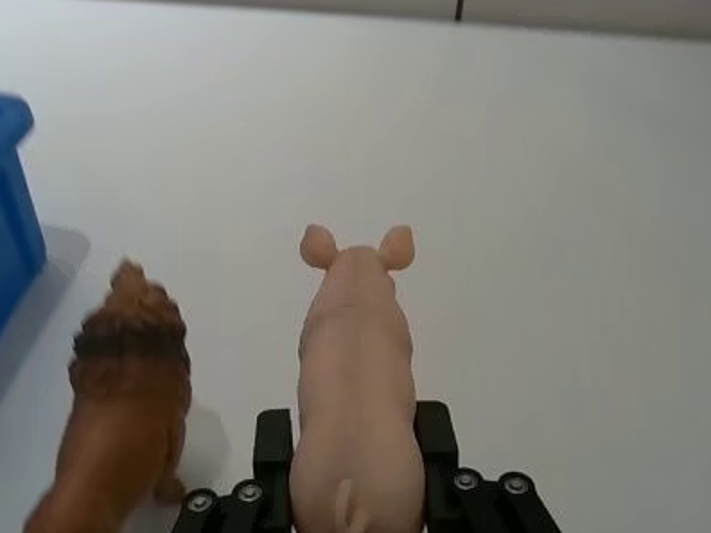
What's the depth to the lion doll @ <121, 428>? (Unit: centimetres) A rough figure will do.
That's 18 centimeters.
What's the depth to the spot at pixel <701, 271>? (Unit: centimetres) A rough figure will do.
That's 32 centimeters.
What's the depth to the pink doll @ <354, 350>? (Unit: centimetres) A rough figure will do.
That's 17 centimeters.
